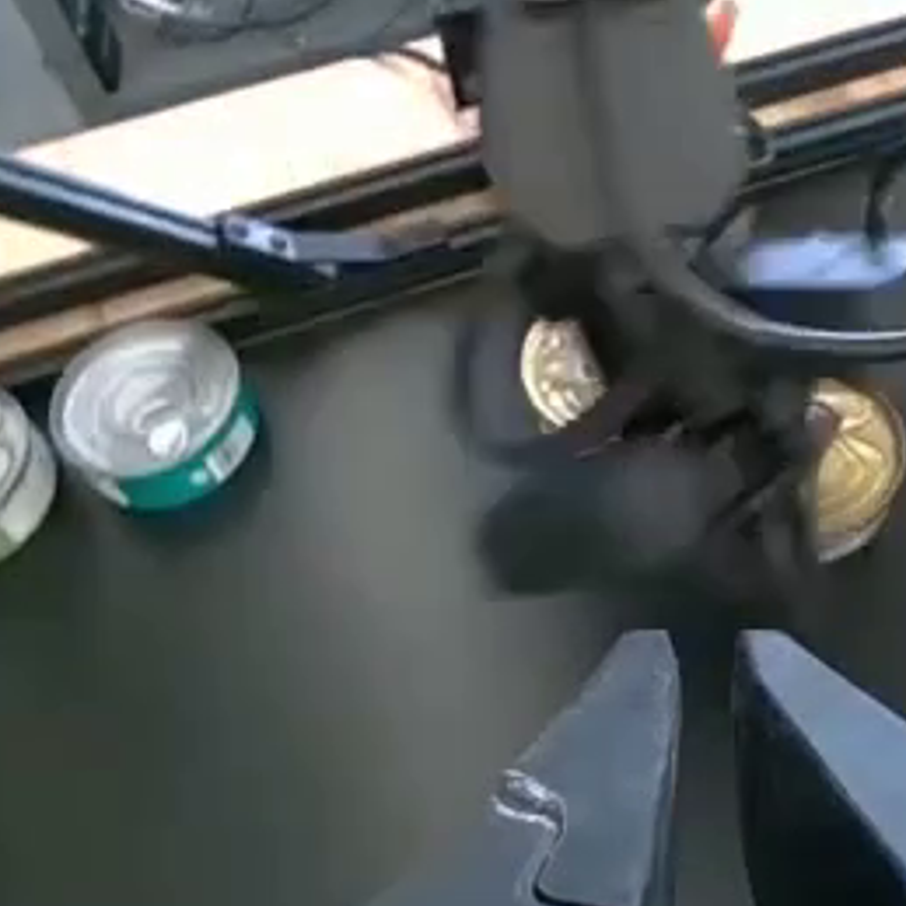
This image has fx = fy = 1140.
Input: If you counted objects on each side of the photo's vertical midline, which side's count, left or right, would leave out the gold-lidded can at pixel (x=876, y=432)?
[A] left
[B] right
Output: A
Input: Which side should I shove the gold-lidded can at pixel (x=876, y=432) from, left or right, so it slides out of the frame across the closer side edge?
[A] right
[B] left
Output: B
